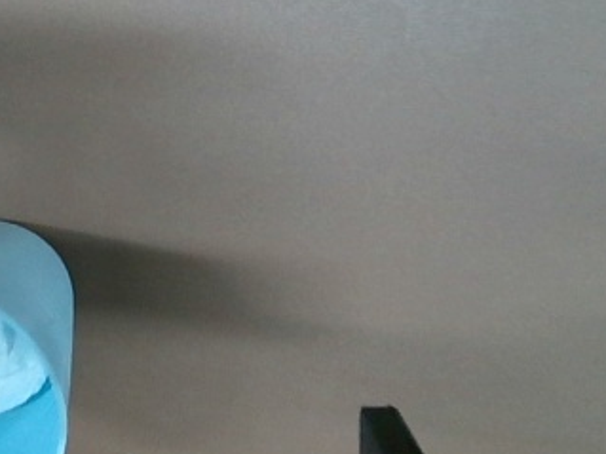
1. What's the depth of pixel (82, 204) in this frame? Measure in cm. Write numbers in words.
twenty-five centimetres
2. What's the range from the camera to pixel (572, 194)? Measure in cm. Write numbers in words.
twenty-seven centimetres
3. camera to pixel (120, 378) distance pls
Measure in cm. Write numbers in words.
twenty-seven centimetres
4. Find the distance between pixel (544, 120) and pixel (82, 204). Measure in cm. Write numbers in words.
sixteen centimetres
5. Estimate the distance that separates pixel (44, 113) and pixel (572, 194). Measure in cm. Write numbers in words.
eighteen centimetres
6. Is pixel (485, 409) more in the foreground than pixel (18, 396)? Reply YES or NO.
NO
7. From this vantage point, how far off is pixel (44, 113)? Measure in cm. Write numbers in words.
twenty-four centimetres
8. Measure how far pixel (18, 396) and pixel (120, 378) are from each other. Measure in cm. Write numbers in words.
four centimetres
